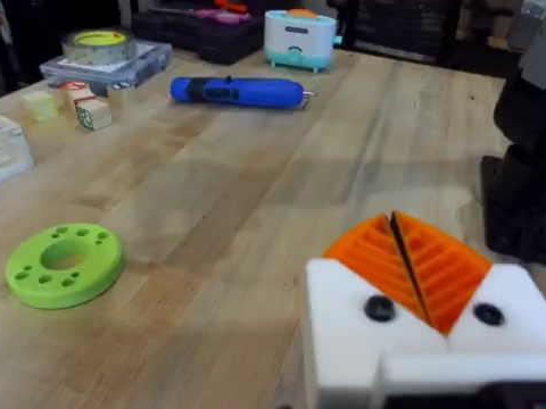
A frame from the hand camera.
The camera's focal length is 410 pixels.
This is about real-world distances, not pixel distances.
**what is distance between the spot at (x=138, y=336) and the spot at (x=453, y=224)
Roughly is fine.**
341 mm

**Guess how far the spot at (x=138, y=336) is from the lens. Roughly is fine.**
320 mm

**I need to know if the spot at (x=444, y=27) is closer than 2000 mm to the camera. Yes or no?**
yes

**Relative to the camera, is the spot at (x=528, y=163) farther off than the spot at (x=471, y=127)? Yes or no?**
no

